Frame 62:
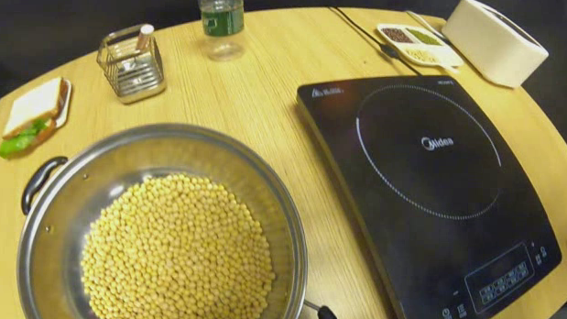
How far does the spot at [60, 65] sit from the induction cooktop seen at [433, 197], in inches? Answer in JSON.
{"result_in": 28.1}
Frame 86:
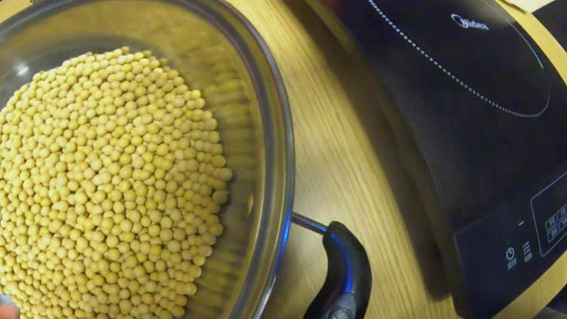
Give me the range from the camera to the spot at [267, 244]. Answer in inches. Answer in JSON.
{"result_in": 3.5}
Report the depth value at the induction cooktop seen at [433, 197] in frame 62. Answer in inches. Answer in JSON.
{"result_in": 9.9}
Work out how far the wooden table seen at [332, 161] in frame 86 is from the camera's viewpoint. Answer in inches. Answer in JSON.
{"result_in": 6.2}
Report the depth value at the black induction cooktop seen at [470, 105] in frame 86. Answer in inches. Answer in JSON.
{"result_in": 5.7}
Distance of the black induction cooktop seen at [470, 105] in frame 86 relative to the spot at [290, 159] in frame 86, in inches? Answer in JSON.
{"result_in": 4.8}
